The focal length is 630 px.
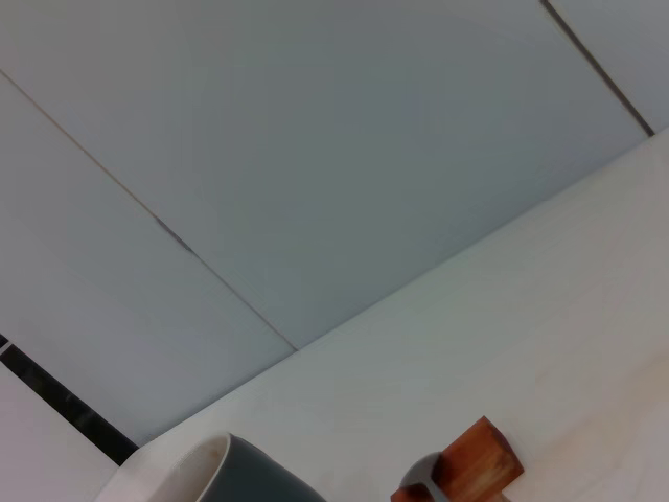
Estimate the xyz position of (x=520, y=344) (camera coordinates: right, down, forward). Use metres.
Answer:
(0.100, 0.052, 0.357)

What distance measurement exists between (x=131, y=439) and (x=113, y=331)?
22.9 cm

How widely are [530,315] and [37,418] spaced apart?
2.461 feet

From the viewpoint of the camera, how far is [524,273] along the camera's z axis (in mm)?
422

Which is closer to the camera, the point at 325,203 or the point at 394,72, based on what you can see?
the point at 394,72

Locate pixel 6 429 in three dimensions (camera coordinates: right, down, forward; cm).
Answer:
(-44.0, 23.3, 84.1)

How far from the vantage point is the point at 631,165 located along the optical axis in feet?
1.405

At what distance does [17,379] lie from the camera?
0.881 meters

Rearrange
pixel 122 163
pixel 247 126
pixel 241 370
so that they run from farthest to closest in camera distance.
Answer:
pixel 241 370
pixel 122 163
pixel 247 126

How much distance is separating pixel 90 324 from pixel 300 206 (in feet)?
1.258

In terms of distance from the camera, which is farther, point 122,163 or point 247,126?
point 122,163

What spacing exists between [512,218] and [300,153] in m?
0.184

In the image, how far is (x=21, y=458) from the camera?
0.837 meters

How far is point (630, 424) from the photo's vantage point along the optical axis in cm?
25.0

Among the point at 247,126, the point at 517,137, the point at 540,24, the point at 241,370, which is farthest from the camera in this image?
the point at 241,370

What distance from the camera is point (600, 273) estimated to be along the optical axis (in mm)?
352

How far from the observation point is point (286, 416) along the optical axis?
21.69 inches

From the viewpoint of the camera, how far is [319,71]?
0.492 metres

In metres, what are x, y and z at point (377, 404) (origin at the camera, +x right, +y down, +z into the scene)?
(0.025, 0.104, 0.434)

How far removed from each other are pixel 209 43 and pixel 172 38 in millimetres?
34

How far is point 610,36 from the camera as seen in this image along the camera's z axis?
410mm

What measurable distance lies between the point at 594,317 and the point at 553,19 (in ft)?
0.676

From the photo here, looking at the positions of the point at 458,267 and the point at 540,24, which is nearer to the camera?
the point at 540,24
